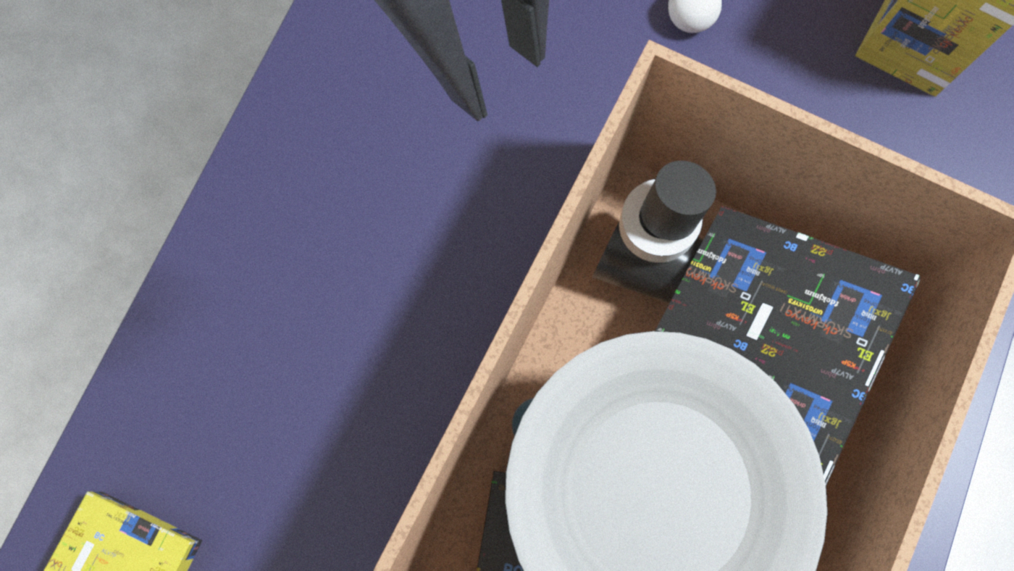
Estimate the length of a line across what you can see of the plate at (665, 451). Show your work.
Real size: about 18.8 cm
Opposite edges: (510, 451), (816, 451)
Size in the image = 816 - 510 = 306 px
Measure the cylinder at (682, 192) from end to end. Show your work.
Real size: about 5.3 cm
Opposite edges: (659, 237), (697, 165)
Size in the image = sqrt((697 - 659)^2 + (237 - 165)^2) = 81 px
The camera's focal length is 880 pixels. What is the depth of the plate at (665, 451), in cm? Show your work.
Distance from the camera = focal length * real size / size in the image = 880 * 18.8 / 306 = 54.1 cm
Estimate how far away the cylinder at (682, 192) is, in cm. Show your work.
Distance from the camera = focal length * real size / size in the image = 880 * 5.3 / 81 = 57.6 cm
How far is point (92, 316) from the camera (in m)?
1.441
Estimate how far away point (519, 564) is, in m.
0.617
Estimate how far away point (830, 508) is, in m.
0.617
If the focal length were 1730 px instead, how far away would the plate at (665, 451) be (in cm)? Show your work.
Distance from the camera = focal length * real size / size in the image = 1730 * 18.8 / 306 = 106.3 cm
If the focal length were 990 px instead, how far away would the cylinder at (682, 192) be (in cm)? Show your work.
Distance from the camera = focal length * real size / size in the image = 990 * 5.3 / 81 = 64.8 cm
